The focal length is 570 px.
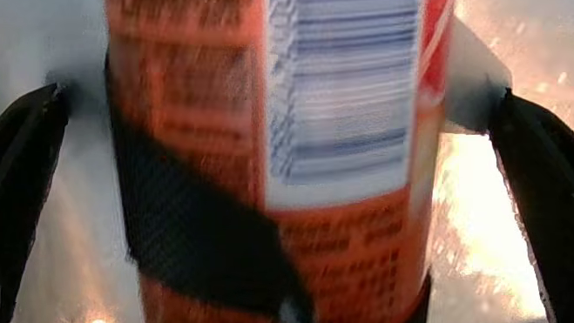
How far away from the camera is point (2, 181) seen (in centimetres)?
8.7

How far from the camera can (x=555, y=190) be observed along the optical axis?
10.3cm

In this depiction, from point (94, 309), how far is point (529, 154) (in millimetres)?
107

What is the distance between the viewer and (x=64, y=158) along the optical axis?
124 millimetres

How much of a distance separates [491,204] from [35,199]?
0.108 metres

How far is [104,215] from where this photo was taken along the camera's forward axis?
0.132 m

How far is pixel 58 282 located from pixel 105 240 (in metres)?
0.017

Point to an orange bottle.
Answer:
(266, 82)

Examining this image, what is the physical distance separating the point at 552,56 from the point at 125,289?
0.115m

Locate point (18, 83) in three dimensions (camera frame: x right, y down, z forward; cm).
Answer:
(-5.8, -1.7, 11.5)

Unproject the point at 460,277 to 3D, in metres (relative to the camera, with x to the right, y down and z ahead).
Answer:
(0.045, 0.030, 0.155)

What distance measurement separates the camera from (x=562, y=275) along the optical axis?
10.1cm

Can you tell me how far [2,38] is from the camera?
111 mm

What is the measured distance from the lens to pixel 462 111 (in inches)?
5.29

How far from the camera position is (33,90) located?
4.45 inches
